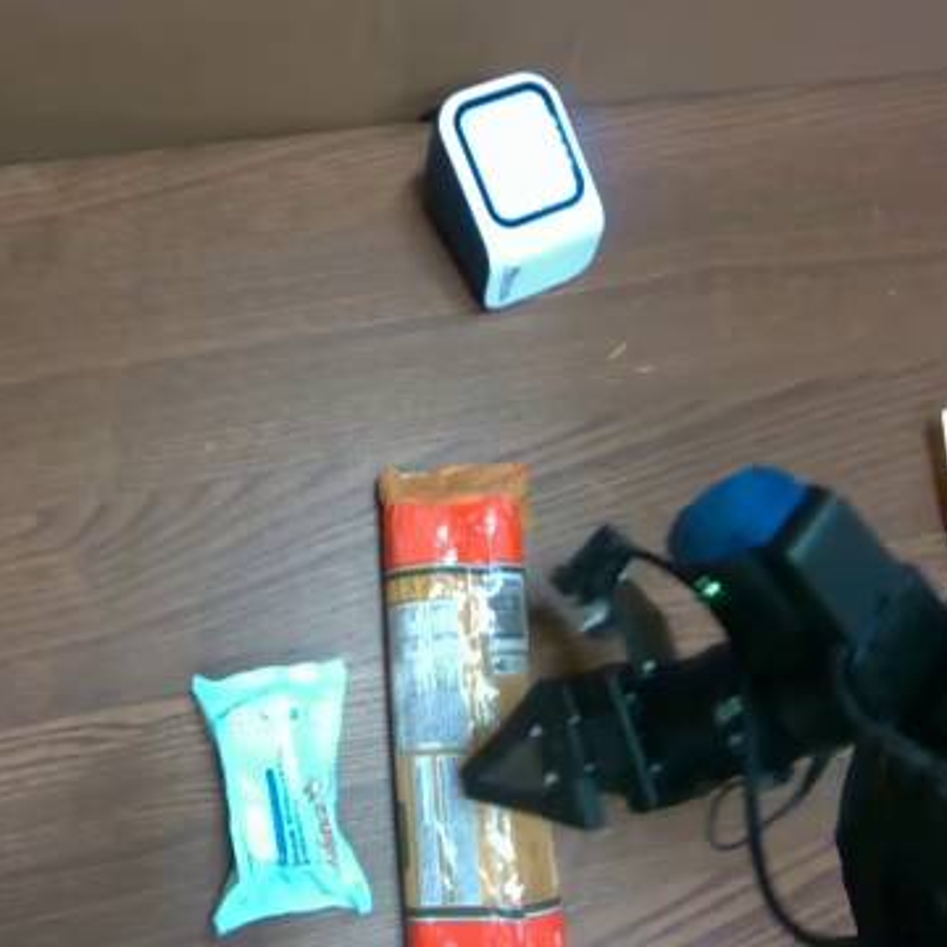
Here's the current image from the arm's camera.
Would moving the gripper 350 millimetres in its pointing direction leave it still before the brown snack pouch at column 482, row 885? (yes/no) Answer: No
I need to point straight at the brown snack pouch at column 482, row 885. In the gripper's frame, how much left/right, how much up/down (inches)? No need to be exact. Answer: Right by 2 inches / down by 12 inches
